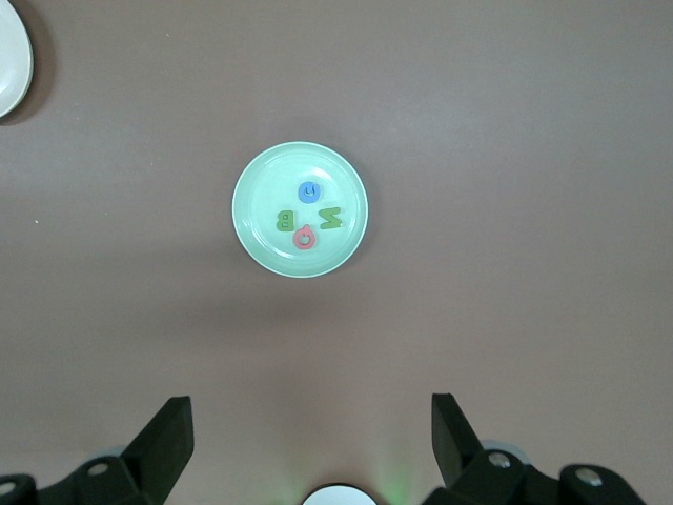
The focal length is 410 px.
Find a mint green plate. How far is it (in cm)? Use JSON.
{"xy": [300, 207], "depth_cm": 61.5}
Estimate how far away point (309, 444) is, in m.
0.693
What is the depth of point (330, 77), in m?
0.583
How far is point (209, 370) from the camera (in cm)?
67.3
